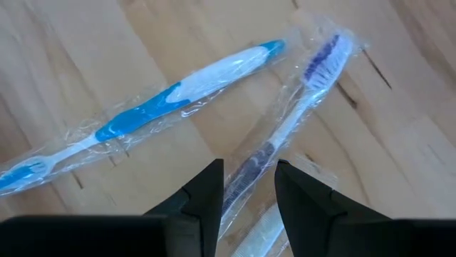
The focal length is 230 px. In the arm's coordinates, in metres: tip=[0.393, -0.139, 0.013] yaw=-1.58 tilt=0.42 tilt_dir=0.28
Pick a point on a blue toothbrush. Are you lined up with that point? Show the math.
Blue toothbrush: at (157, 100)
Going straight down, the gripper lands at: (251, 163)
Offset right in the image ≈ -0.052 m
Offset up in the image ≈ 0.035 m
Image right, in the arm's axes = (cos(yaw), sin(yaw)) = (cos(-1.58), sin(-1.58)) = (-0.009, -1.000)
Image up, in the arm's axes = (-sin(yaw), cos(yaw)) = (1.000, -0.009)
Move = offset right × image right + offset up × image up = -0.052 × (-0.009, -1.000) + 0.035 × (1.000, -0.009) = (0.035, 0.052) m
New position = tip + move = (0.393, -0.139) + (0.035, 0.052) = (0.428, -0.087) m
Length of the move = √(0.035² + 0.052²) = 0.063 m
Lined up (within 0.02 m)? 0.063 ≥ 0.02, so no
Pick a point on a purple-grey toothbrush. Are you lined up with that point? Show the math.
Purple-grey toothbrush: at (324, 68)
Going straight down, the gripper lands at: (251, 163)
Offset right in the image ≈ 0.036 m
Offset up in the image ≈ 0.048 m
Image right, in the arm's axes = (cos(yaw), sin(yaw)) = (cos(-1.58), sin(-1.58)) = (-0.009, -1.000)
Image up, in the arm's axes = (-sin(yaw), cos(yaw)) = (1.000, -0.009)
Move = offset right × image right + offset up × image up = 0.036 × (-0.009, -1.000) + 0.048 × (1.000, -0.009) = (0.048, -0.036) m
New position = tip + move = (0.393, -0.139) + (0.048, -0.036) = (0.441, -0.175) m
Length of the move = √(0.048² + (-0.036)²) = 0.060 m
Lined up (within 0.02 m)? 0.060 ≥ 0.02, so no
